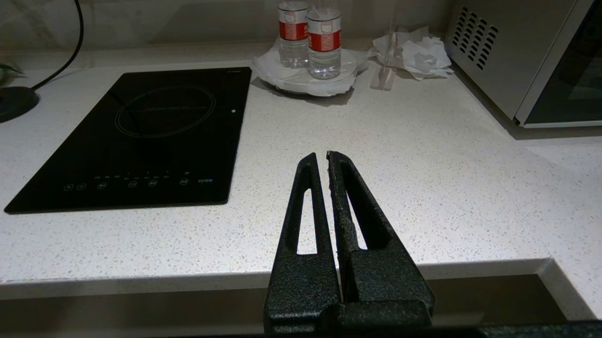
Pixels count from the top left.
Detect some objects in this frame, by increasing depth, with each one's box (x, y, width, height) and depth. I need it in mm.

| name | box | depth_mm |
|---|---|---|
| silver microwave oven | [445, 0, 157, 128] | 450 |
| black induction cooktop | [5, 68, 246, 146] | 525 |
| crumpled white tissue | [251, 42, 117, 55] | 629 |
| crumpled white tissue | [371, 27, 83, 53] | 667 |

